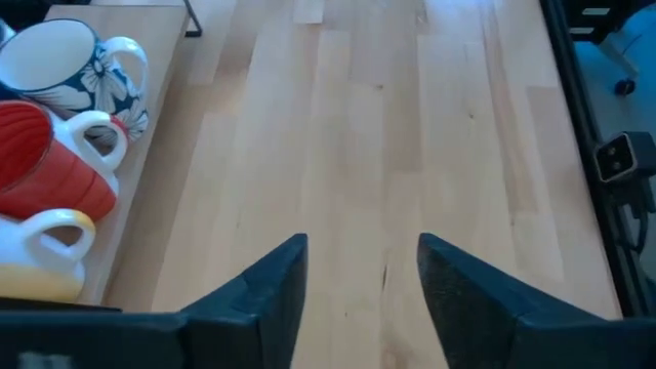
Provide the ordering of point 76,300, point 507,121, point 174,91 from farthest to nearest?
point 174,91, point 507,121, point 76,300

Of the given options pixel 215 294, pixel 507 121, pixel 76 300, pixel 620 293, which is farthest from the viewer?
pixel 507 121

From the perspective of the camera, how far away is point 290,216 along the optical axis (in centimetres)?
37.5

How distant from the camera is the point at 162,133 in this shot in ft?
1.403

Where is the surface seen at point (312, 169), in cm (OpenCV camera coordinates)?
(-2.3, -2.2, 39.9)

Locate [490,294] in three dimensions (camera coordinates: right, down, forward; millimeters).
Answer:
(32, 21, 66)

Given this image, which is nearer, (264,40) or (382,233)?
(382,233)

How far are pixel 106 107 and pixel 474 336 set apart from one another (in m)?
0.358

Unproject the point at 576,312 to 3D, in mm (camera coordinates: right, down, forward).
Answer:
(45, 23, 60)

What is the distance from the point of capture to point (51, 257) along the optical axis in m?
0.251

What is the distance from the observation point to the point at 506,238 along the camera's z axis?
0.359m

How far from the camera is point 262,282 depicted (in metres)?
0.071

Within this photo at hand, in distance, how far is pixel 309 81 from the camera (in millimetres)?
456

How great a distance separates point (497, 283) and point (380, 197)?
0.312 meters

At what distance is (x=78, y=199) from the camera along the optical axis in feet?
0.935

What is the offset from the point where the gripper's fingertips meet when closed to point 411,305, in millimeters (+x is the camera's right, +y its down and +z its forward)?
(71, 99, 223)

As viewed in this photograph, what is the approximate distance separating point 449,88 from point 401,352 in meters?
0.330

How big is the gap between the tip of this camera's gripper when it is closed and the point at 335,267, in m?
0.250

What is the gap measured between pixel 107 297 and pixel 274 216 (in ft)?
0.630

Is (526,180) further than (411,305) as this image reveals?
Yes

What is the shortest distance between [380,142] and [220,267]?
0.235 meters

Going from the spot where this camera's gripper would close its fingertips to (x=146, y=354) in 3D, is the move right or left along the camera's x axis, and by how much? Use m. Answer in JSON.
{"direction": "left", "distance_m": 0.030}

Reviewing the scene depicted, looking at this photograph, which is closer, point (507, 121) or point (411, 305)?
point (411, 305)

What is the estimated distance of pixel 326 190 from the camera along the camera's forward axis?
0.388 m

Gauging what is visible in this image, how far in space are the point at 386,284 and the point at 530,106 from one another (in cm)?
30.2

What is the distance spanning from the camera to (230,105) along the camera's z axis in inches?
17.45

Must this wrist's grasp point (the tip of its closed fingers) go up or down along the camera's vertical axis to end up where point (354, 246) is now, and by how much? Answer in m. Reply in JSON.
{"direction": "down", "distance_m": 0.044}
